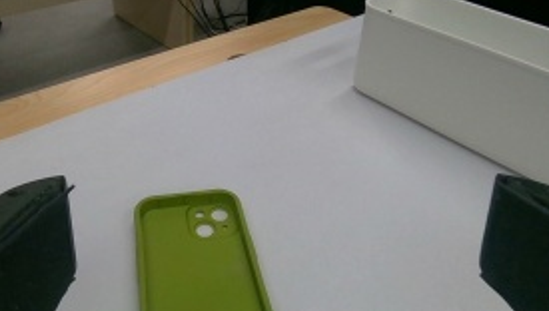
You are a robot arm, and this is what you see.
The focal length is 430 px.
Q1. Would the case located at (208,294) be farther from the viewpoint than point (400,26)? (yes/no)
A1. no

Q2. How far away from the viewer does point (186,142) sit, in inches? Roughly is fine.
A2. 15 in

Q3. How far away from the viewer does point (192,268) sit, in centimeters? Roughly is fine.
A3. 27 cm

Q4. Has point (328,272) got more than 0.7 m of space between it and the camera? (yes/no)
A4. no

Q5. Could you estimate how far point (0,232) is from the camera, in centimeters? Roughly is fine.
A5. 6 cm

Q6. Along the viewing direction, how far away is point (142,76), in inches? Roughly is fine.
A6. 20 in

